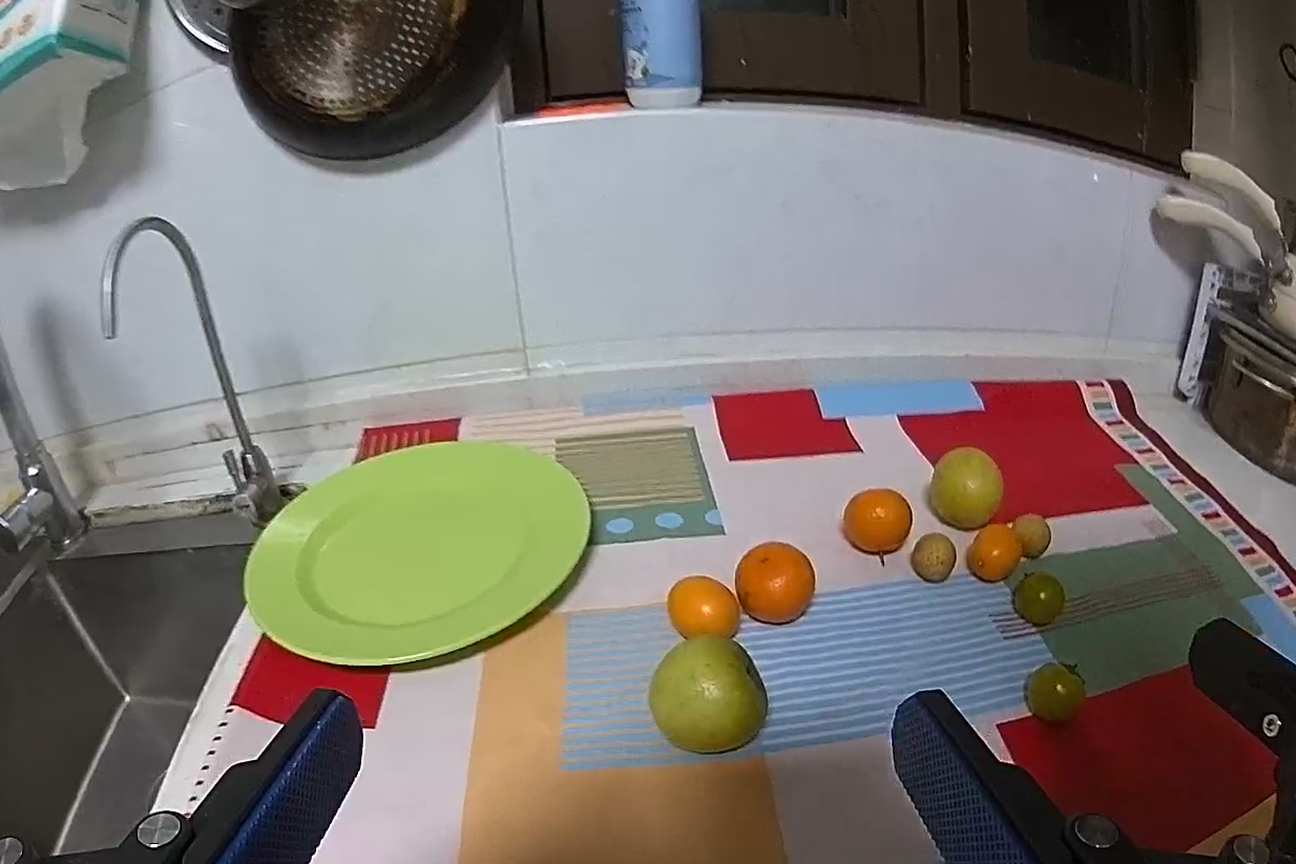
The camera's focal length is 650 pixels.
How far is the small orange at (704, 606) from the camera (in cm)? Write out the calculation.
Actual span ≈ 3.5 cm
Edges: (667, 607), (739, 606)
Span in pixels = √((739 - 667)² + (607 - 606)²) = 72 px
Depth = focal length × actual span / span in pixels = 650 × 3.5 / 72 = 31.6 cm
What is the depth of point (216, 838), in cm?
6.2
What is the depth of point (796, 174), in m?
0.437
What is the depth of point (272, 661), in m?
0.304
